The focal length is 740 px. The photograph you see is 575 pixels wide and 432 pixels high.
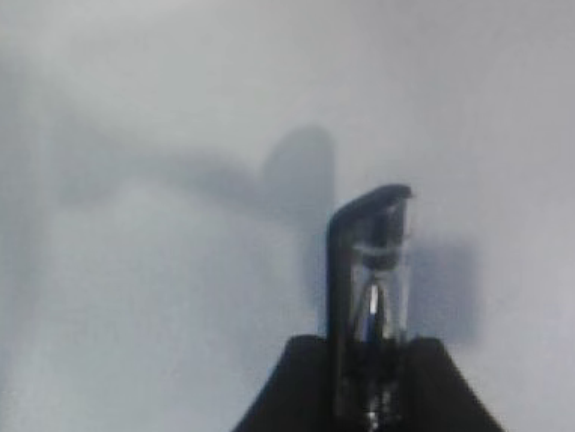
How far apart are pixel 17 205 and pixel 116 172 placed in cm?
1.7

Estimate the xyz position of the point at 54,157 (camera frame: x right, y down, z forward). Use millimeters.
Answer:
(-37, -10, 123)

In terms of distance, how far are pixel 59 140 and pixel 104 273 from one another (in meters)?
0.023

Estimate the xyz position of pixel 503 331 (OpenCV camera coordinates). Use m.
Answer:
(0.039, 0.021, 0.131)

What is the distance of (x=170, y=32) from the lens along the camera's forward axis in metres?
0.118

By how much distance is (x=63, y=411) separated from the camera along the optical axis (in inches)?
5.25

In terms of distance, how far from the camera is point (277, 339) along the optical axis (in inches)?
5.13

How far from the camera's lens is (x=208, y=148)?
123 mm

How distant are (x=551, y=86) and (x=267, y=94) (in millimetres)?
47

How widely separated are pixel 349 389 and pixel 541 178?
1.94 inches

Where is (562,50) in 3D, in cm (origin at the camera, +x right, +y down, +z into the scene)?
(4.5, -2.7, 11.9)

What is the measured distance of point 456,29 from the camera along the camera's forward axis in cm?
11.8

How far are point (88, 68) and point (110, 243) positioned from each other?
2.9cm

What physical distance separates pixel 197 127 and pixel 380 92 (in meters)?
0.030

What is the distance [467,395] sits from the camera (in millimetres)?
97

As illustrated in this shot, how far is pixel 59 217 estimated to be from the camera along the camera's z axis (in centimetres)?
12.5

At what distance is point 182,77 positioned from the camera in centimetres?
12.0

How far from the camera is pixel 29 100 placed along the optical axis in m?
0.121
